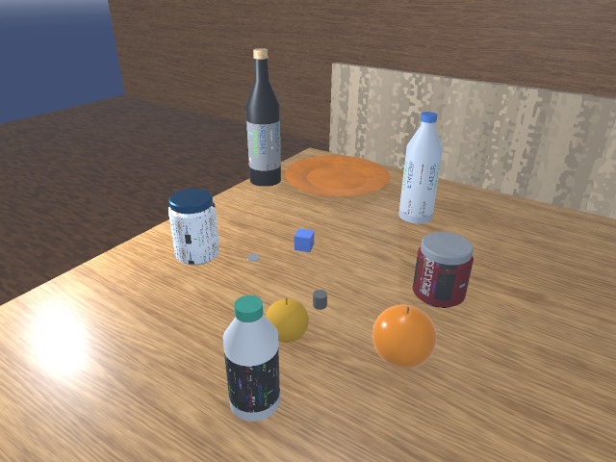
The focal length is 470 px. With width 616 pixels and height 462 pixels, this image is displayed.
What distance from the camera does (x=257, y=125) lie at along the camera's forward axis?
104.5 centimetres

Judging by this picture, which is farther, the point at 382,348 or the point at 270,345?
the point at 382,348

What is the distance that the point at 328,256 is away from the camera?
853 mm

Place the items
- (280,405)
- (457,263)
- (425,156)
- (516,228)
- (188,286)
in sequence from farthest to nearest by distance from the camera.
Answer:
(516,228) → (425,156) → (188,286) → (457,263) → (280,405)

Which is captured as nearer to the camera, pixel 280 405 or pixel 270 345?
pixel 270 345

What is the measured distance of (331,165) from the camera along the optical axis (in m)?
1.223

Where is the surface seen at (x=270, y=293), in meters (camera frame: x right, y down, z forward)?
(-0.060, 0.100, 0.758)

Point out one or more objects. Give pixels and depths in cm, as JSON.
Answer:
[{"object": "jar", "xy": [193, 226], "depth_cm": 78.2}, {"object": "bottle", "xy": [421, 172], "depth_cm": 90.9}, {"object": "cube", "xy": [304, 240], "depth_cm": 85.4}]

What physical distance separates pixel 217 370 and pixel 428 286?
1.091ft

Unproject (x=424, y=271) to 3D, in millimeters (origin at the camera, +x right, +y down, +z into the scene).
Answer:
(177, 62, 710)

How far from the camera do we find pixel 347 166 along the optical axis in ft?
3.987

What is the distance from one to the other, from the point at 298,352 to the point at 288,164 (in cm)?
69.1

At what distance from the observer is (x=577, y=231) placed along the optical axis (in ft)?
3.089

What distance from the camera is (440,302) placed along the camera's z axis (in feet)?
2.354

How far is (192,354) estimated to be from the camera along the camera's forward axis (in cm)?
63.8

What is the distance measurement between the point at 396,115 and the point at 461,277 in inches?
28.50

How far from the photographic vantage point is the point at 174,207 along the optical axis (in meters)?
0.773

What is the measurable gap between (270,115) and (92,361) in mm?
628
